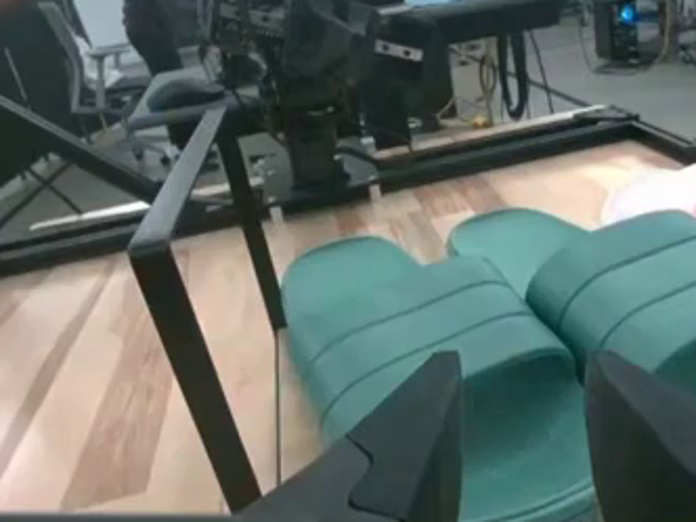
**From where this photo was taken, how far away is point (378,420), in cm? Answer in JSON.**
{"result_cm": 7.9}

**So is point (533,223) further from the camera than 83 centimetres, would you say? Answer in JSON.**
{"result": false}

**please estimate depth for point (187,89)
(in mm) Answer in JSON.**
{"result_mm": 1161}

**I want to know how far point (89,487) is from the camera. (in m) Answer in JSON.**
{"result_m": 0.408}

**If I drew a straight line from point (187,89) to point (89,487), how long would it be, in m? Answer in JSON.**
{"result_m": 0.863}

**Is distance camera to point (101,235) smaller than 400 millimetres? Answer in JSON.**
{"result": false}

